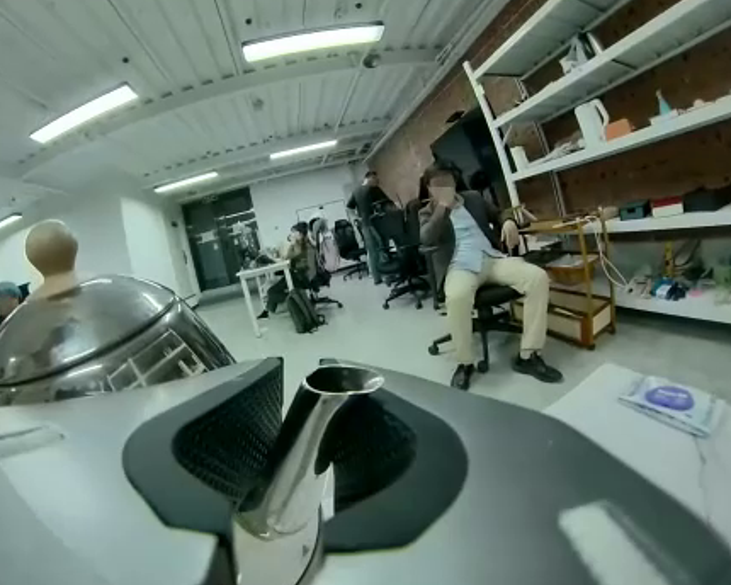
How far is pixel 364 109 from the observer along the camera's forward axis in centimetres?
357.5

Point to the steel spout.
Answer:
[305, 463]

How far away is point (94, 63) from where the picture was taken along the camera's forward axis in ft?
2.546

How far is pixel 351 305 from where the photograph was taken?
3.241m

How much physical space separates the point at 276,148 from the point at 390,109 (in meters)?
2.144

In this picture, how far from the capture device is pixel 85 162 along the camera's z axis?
191.2cm

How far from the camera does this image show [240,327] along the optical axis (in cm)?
310.2

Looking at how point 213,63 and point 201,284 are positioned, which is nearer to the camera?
point 213,63

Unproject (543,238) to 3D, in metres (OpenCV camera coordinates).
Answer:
(1.395, -0.352, 1.871)

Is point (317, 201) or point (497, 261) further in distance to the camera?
point (317, 201)

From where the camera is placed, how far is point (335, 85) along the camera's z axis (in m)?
2.642

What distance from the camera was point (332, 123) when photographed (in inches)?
148.40

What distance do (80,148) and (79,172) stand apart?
1231 millimetres

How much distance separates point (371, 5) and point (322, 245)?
2582mm

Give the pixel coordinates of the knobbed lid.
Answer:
(77, 318)

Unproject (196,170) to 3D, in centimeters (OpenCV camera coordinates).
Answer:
(-285.8, -202.5, 342.1)

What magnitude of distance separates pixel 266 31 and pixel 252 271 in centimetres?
235.6

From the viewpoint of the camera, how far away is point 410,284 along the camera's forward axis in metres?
2.940

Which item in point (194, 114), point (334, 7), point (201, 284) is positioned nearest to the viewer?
point (334, 7)
